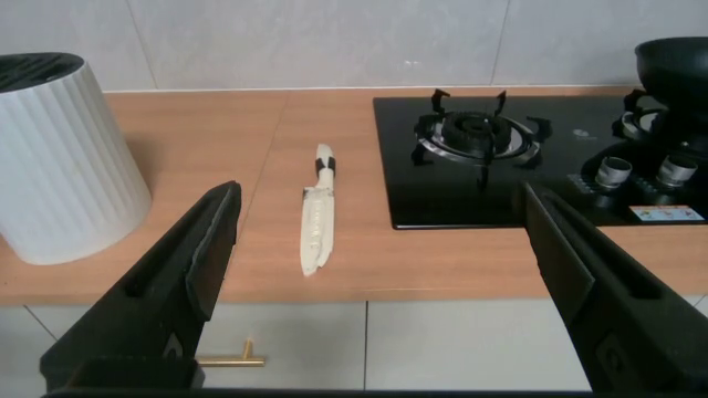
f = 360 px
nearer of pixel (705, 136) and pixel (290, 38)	Pixel (705, 136).
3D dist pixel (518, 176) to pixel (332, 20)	51.8 centimetres.
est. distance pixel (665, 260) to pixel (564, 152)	21.8 centimetres.
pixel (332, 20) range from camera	78.0 centimetres.
